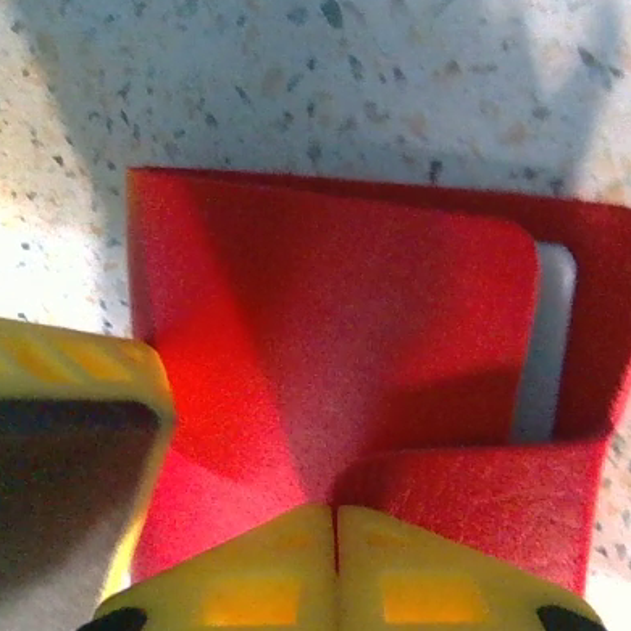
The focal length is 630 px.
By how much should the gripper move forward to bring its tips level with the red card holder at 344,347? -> 0.7 inches
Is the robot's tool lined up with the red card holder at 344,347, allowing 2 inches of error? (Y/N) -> Y
